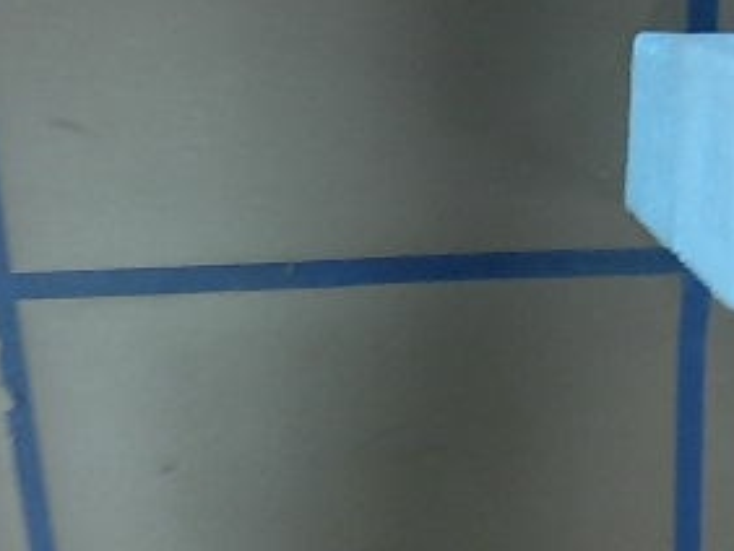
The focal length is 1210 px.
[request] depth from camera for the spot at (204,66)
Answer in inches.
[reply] About 15.6 in from the camera.
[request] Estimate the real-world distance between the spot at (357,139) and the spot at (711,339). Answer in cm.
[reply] Approximately 14.3 cm.
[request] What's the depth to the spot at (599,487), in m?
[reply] Its depth is about 0.438 m.
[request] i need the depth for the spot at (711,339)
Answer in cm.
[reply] The spot at (711,339) sits about 42.0 cm away.
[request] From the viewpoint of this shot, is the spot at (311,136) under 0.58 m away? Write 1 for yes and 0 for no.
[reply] 1
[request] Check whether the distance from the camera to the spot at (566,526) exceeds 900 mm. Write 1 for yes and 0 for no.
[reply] 0
